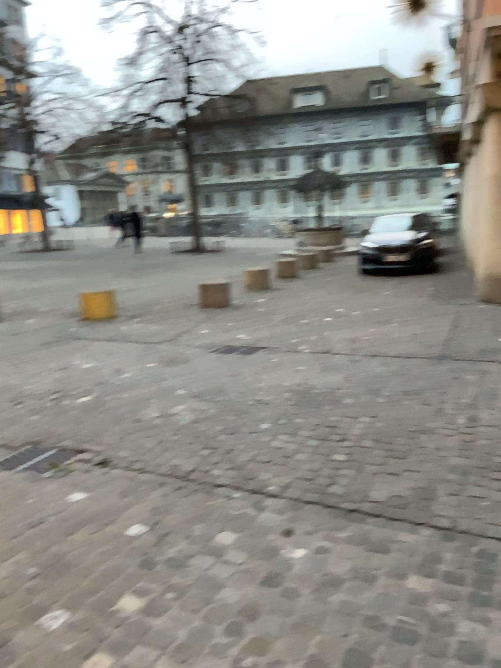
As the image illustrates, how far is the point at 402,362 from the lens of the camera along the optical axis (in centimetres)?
495

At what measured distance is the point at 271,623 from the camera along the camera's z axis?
1913mm

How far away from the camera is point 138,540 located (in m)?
2.51

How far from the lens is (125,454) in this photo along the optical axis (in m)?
3.48

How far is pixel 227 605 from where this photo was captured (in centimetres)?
202

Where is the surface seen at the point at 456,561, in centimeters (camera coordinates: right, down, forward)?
(83, 94, 223)

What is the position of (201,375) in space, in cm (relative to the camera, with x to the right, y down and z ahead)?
(-43, 44, 497)

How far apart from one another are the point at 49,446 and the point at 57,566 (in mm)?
1464

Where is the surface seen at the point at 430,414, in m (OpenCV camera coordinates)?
(1.21, 0.59, 3.74)

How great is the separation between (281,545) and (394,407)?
1821 millimetres

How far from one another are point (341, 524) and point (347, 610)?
59cm

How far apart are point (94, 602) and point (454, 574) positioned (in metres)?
1.37

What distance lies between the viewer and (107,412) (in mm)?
4230

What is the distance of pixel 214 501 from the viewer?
9.27 ft

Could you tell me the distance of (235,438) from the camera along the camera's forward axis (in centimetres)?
361

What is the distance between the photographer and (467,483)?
2.82m

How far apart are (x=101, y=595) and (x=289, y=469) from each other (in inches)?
50.9
